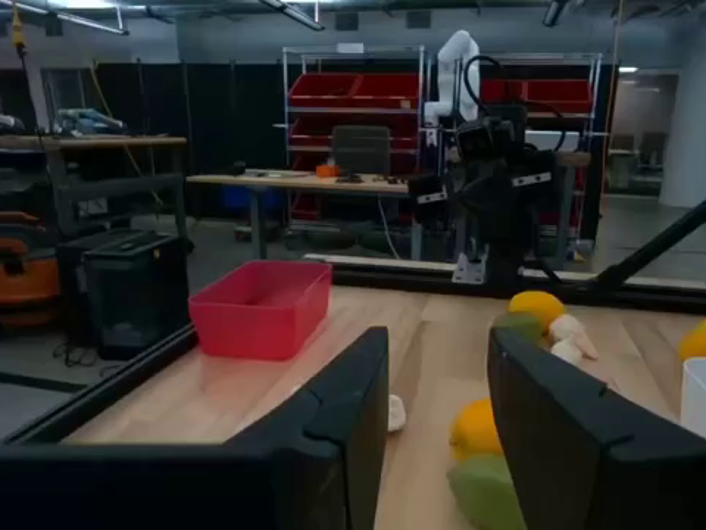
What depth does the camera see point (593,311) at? ~67 cm
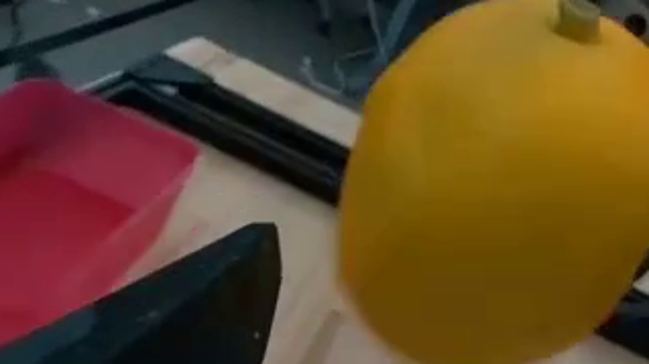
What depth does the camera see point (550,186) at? ~9 cm
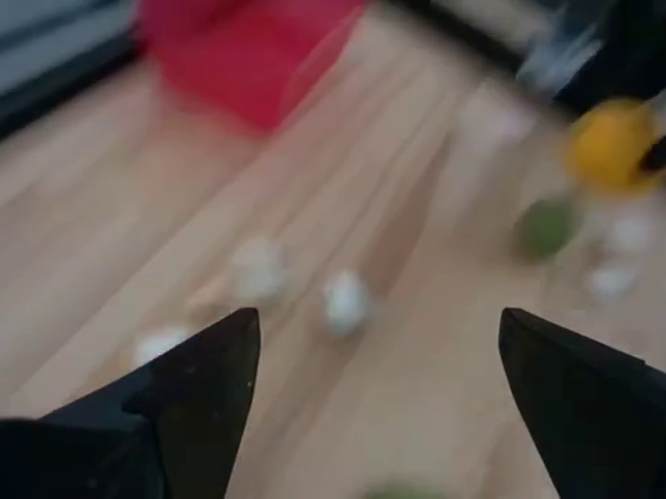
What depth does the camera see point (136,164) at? ~33 cm
